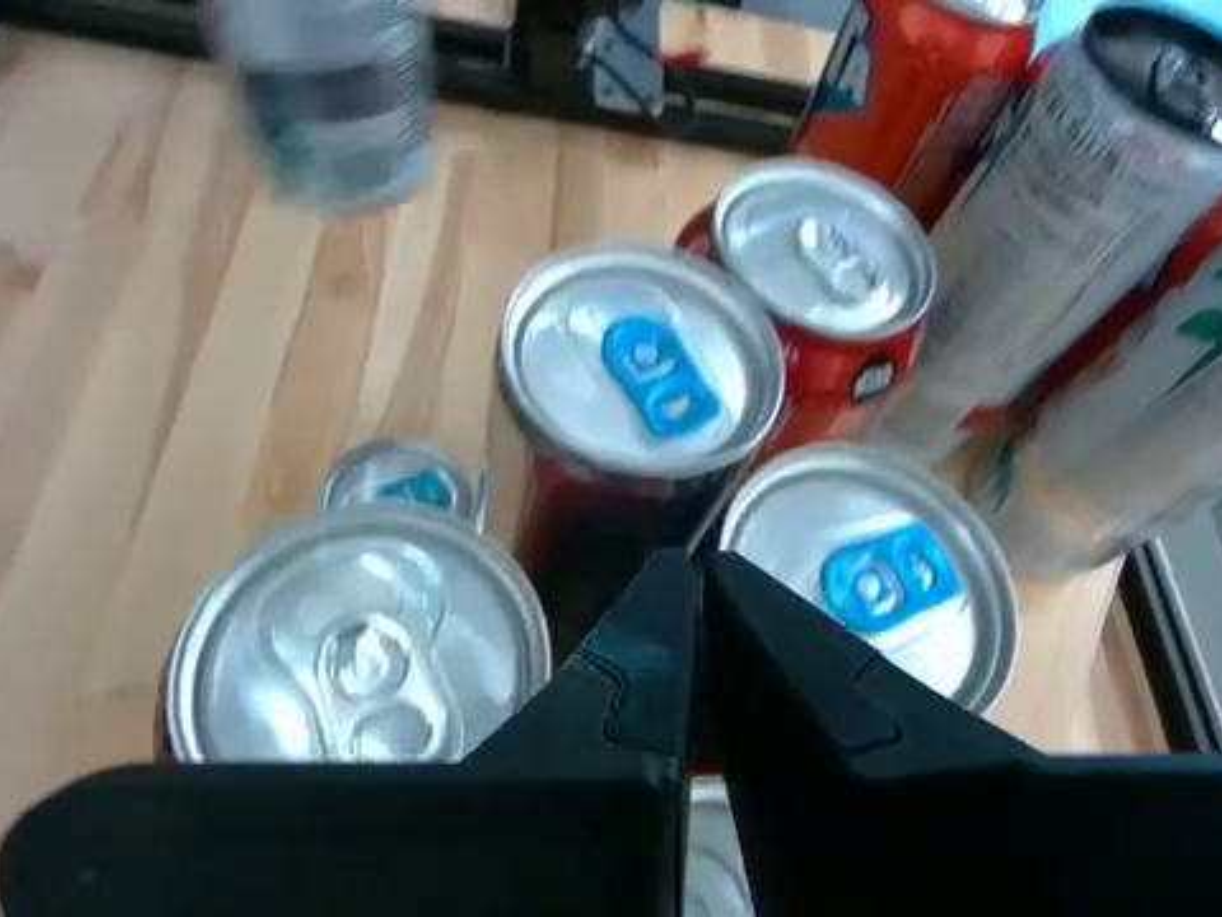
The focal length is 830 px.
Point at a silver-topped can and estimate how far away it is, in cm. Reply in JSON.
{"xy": [849, 523], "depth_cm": 14.2}
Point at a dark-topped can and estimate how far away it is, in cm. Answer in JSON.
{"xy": [637, 355], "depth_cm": 14.8}
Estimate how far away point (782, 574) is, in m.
0.136
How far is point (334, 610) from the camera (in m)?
0.124
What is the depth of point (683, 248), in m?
0.198
